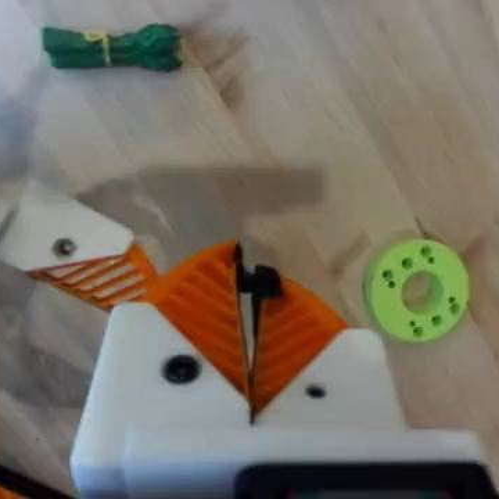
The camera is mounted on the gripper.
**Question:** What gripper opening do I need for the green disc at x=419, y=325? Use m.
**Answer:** 0.092 m

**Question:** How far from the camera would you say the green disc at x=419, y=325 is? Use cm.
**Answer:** 43.1 cm

